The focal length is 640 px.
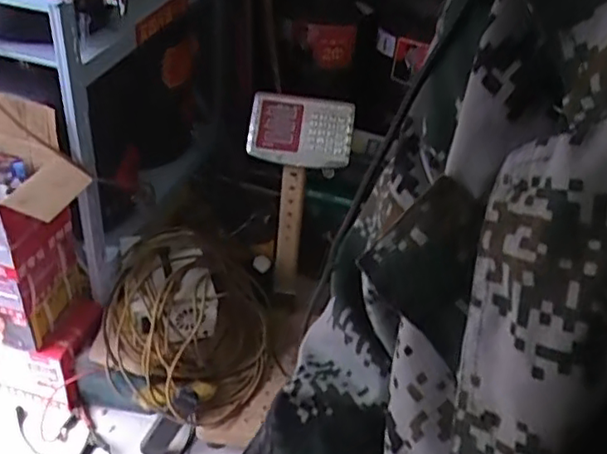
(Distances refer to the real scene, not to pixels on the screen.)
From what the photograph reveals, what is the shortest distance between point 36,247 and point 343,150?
697 millimetres

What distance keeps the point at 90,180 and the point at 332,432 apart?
98.0 centimetres

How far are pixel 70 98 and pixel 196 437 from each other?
32.39 inches

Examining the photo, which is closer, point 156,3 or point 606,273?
point 606,273

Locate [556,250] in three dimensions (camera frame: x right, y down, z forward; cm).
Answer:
(9.1, 0.9, 22.9)

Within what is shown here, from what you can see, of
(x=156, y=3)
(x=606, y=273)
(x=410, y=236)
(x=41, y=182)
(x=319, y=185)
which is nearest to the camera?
(x=606, y=273)

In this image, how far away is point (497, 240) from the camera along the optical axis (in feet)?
0.837

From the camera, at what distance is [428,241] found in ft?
0.947

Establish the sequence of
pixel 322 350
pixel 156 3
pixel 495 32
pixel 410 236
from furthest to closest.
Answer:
pixel 156 3 → pixel 322 350 → pixel 410 236 → pixel 495 32

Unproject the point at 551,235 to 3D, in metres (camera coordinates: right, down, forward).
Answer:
(0.090, 0.003, 0.231)

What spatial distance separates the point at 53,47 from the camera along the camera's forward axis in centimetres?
122.4

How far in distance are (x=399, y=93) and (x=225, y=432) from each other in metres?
1.036

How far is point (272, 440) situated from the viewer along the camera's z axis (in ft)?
1.340

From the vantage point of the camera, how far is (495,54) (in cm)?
26.1

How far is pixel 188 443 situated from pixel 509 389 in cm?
137.2

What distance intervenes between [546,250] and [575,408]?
6.0 centimetres

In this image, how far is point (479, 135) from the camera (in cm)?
27.3

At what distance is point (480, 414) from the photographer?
0.864 ft

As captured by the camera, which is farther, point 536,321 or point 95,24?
point 95,24

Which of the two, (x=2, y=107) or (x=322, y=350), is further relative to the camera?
(x=2, y=107)

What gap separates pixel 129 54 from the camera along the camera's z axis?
4.573 ft

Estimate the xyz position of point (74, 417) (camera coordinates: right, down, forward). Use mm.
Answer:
(-553, 461, 1537)

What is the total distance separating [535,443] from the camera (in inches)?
9.59
